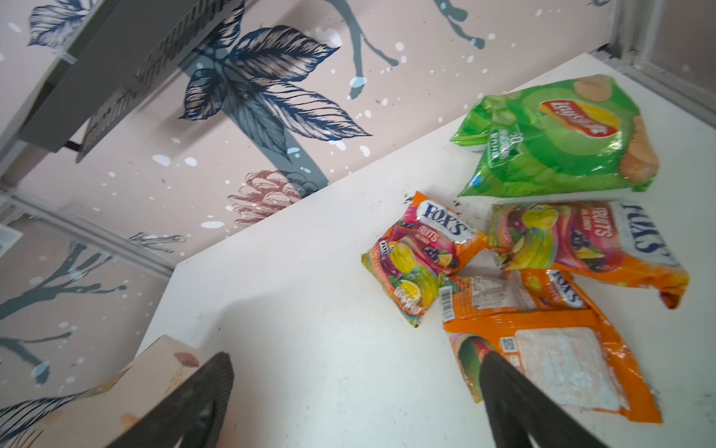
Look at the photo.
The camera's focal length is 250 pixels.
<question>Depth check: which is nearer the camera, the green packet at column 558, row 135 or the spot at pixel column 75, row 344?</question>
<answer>green packet at column 558, row 135</answer>
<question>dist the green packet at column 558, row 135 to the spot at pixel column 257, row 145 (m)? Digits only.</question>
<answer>0.516</answer>
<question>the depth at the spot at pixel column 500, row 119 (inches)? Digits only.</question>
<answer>11.5</answer>
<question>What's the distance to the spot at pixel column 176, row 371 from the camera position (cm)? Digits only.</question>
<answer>34.0</answer>
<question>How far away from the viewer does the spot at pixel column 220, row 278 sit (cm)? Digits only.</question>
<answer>62.3</answer>
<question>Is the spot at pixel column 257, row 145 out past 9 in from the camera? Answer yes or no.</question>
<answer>Yes.</answer>
